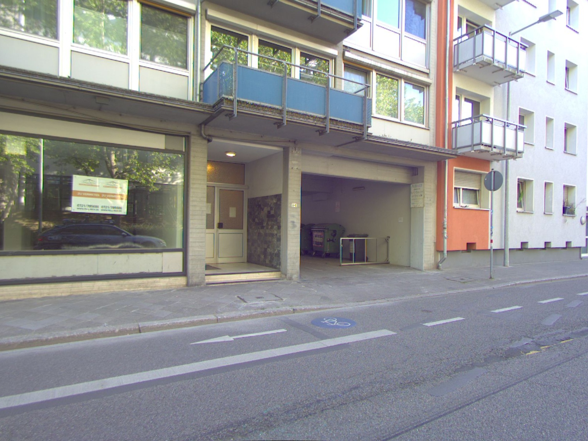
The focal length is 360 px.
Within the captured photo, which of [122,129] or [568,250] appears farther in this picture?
[568,250]

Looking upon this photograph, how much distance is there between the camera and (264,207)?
1030 centimetres

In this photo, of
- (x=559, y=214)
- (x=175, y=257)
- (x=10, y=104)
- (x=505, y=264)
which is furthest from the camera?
(x=559, y=214)

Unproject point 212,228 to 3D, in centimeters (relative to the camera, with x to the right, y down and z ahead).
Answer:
(-247, 24, 1095)

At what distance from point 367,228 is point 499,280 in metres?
5.28

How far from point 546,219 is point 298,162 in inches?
509

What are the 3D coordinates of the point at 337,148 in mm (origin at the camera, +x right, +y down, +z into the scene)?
(1233, -1966, 10293)

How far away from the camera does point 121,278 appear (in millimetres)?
7460

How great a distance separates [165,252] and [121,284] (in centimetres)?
108

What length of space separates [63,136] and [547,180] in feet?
60.3

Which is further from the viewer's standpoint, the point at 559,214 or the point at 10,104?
the point at 559,214

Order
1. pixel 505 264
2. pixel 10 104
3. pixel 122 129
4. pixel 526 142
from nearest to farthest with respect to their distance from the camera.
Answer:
pixel 10 104 < pixel 122 129 < pixel 505 264 < pixel 526 142

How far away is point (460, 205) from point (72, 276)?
39.4ft

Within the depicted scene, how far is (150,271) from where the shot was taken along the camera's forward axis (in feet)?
25.6

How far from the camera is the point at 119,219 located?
789 inches

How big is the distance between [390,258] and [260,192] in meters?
5.83

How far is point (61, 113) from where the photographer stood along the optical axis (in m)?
6.95

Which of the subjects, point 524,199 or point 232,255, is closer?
point 232,255

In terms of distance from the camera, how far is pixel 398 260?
13.2 m

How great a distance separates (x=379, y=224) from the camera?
46.2ft

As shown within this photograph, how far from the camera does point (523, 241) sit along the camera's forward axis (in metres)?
15.3

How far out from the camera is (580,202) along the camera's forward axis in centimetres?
1790

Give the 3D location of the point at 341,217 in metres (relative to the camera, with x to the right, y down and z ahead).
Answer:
(2.11, -0.14, 16.00)
